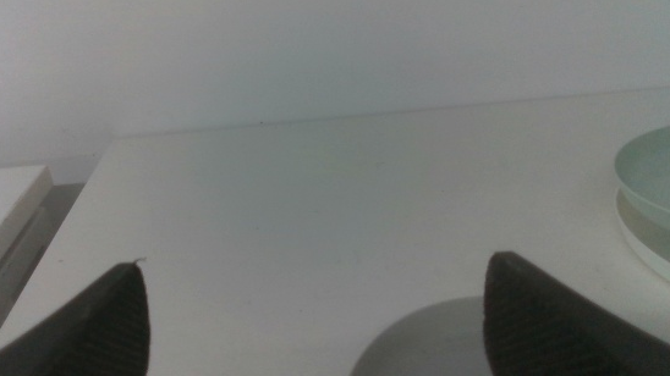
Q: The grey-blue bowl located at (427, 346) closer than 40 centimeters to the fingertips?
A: yes
